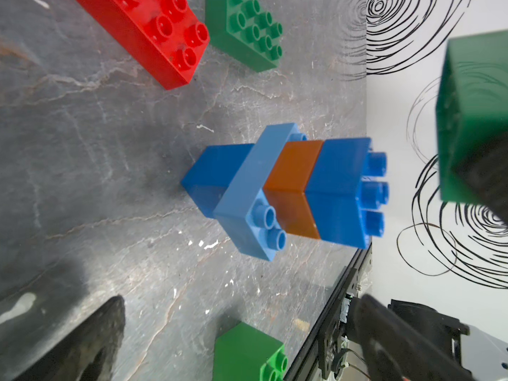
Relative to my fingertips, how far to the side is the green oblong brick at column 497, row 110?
68 millimeters to the right to line up with the green oblong brick at column 497, row 110.

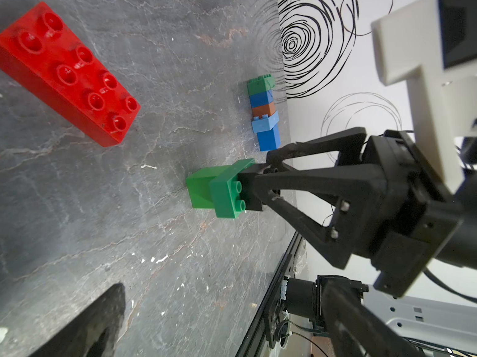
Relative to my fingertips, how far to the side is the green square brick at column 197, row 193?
24 millimeters to the left to line up with the green square brick at column 197, row 193.

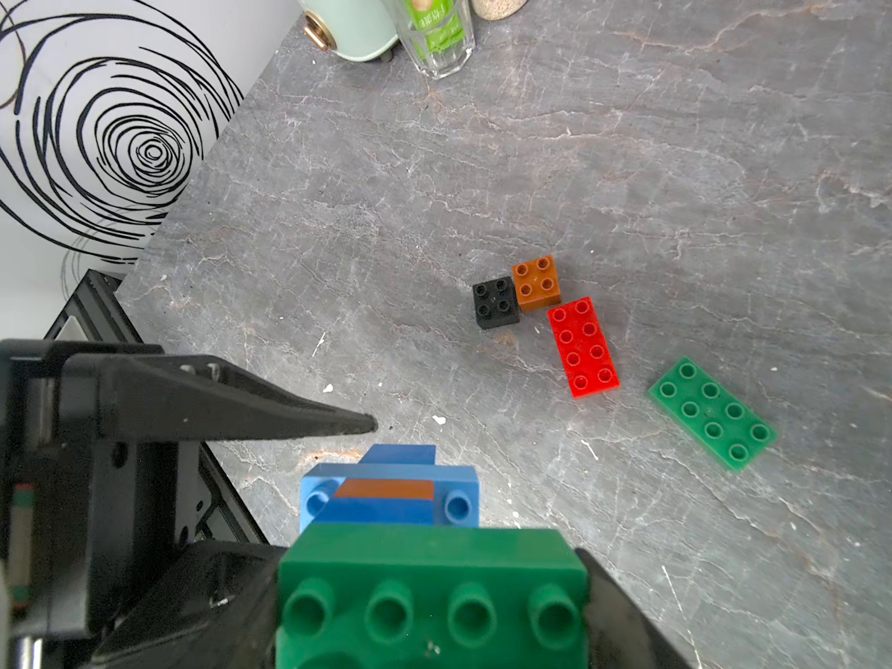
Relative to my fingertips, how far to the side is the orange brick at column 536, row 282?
80 millimeters to the right to line up with the orange brick at column 536, row 282.

